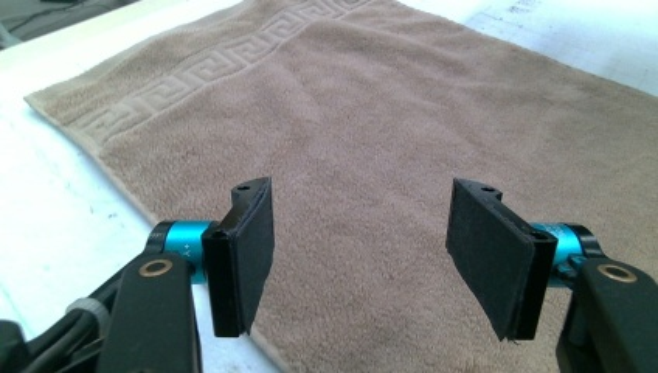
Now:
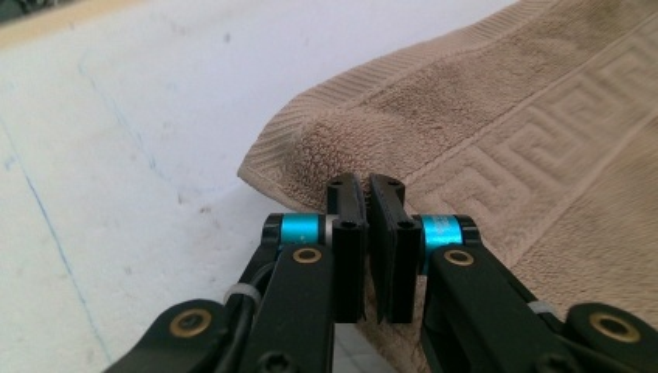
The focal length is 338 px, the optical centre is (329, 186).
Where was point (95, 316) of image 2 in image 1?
[18, 305]
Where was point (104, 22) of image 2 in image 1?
[21, 71]
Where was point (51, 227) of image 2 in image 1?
out of view
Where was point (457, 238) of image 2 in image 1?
on the gripper
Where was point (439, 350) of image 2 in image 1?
on the gripper
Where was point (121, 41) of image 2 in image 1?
[39, 87]
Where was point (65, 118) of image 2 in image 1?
out of view
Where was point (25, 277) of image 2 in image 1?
out of view
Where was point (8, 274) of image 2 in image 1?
out of view
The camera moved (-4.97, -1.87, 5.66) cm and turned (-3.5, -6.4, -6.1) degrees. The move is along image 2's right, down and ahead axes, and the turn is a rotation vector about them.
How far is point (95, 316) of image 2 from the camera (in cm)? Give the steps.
Match in image 1: (18, 305)
Lens distortion: small
Without the rotation = (18, 305) rotated by (3.5, 6.4, 6.1) degrees = (77, 245)
Shift in y = 245 - 316 = -71 px
Pixels from centre = 245 - 186 = 59 px
Depth = (focal length * move down - pixels from centre * move ahead) / shift = (338 * (-1.87) - 59 * 5.66) / (-71) = (-632.06 - 333.94) / (-71) = -966 / (-71) = 13.6 cm
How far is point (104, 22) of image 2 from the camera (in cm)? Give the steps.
Match in image 1: (21, 71)
Lens distortion: small
Without the rotation = (21, 71) rotated by (3.5, 6.4, 6.1) degrees = (91, 30)
Shift in x = 91 - 104 = -13 px
Pixels from centre = 91 - 329 = -238 px
Depth = (focal length * move right - pixels from centre * move ahead) / shift = (338 * (-4.97) - (-238) * 5.66) / (-13) = (-1679.86 - (-1347.08)) / (-13) = -332.78 / (-13) = 25.6 cm
